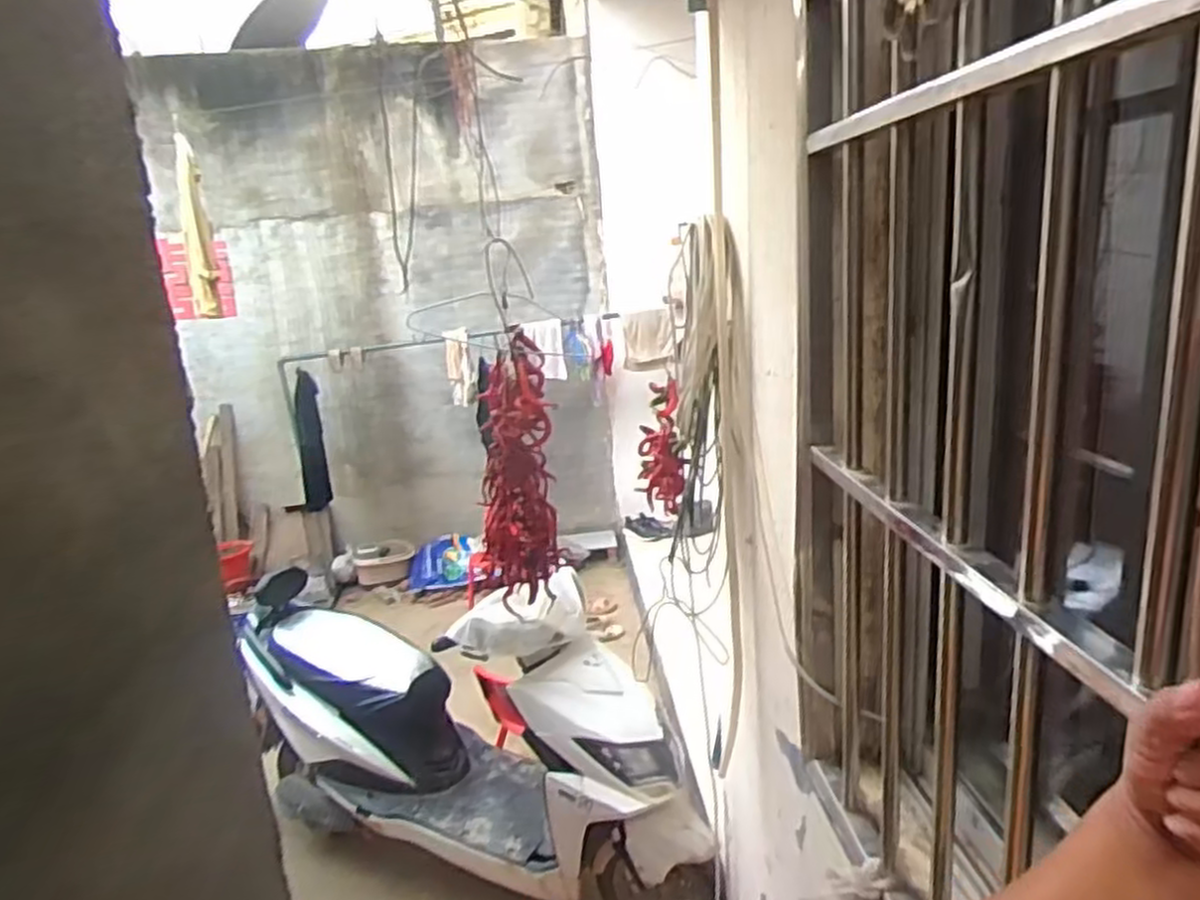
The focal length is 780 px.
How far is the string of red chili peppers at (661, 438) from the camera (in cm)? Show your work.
Edges: (667, 377), (671, 515)
Actual size ≈ 27.7 cm
Size in the image = sqrt((671 - 667)^2 + (515 - 377)^2) = 138 px
Distance = focal length * actual size / size in the image = 780 * 27.7 / 138 = 156.6 cm
